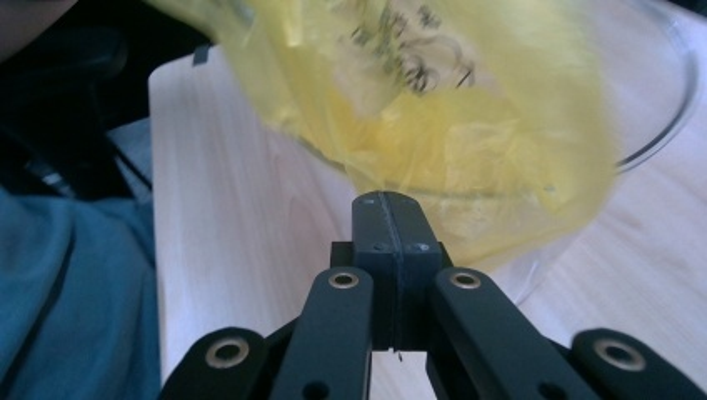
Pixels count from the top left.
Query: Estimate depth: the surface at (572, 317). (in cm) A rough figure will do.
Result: The camera is 23 cm from the surface at (572, 317).
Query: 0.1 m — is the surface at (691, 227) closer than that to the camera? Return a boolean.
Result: False
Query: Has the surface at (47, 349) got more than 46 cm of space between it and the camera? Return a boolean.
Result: False
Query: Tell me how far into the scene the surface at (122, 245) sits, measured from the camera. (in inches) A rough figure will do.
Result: The camera is 12 in from the surface at (122, 245).
